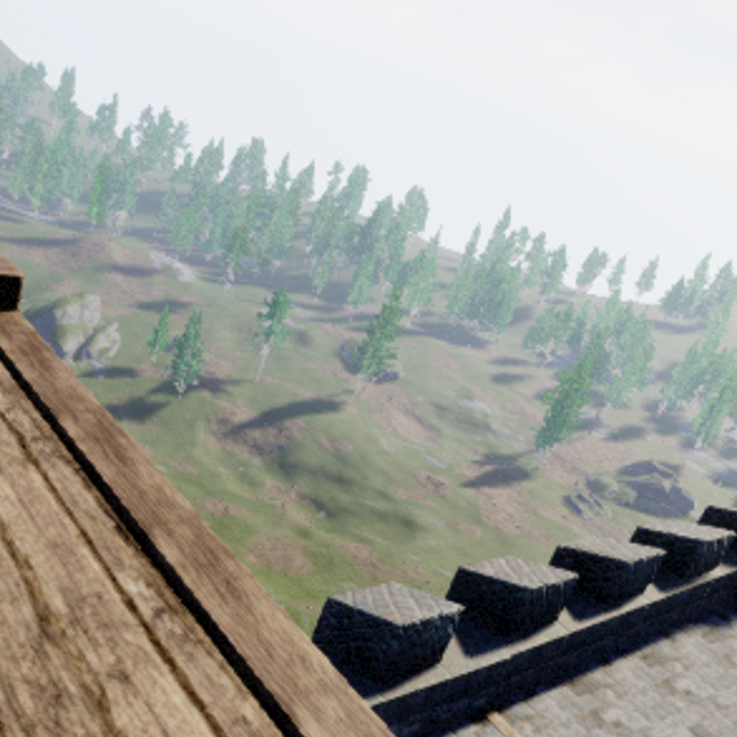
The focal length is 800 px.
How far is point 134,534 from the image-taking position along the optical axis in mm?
2547

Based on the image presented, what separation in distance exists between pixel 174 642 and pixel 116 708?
0.30 m

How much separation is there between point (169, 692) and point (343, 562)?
2610 inches

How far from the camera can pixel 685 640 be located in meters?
17.0

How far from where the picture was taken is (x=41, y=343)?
142 inches

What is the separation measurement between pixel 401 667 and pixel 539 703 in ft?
11.7

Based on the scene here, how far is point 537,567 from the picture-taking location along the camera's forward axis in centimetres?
1380

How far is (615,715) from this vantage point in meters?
13.8

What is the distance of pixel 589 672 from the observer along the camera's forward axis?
48.2 ft

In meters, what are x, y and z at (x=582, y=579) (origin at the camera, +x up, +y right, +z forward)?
(-3.79, 3.63, 15.19)

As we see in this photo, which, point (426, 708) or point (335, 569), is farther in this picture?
point (335, 569)

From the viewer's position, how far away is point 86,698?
188 centimetres

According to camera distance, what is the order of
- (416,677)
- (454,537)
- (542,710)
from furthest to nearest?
1. (454,537)
2. (542,710)
3. (416,677)

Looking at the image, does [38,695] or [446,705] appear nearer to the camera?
[38,695]

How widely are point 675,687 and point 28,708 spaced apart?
15545 mm

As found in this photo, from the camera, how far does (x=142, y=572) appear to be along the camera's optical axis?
7.90ft

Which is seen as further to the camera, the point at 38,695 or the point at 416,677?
the point at 416,677

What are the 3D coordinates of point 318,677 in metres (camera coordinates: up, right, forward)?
(-0.85, -0.15, 2.20)

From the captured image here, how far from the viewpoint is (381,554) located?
69.4 meters

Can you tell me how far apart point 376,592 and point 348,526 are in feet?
216

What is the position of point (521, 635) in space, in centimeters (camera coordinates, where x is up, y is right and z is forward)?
(-416, 225, 1306)

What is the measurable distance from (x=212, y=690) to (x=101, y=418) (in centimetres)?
141

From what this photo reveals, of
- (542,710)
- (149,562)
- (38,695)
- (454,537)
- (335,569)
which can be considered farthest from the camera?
(454,537)
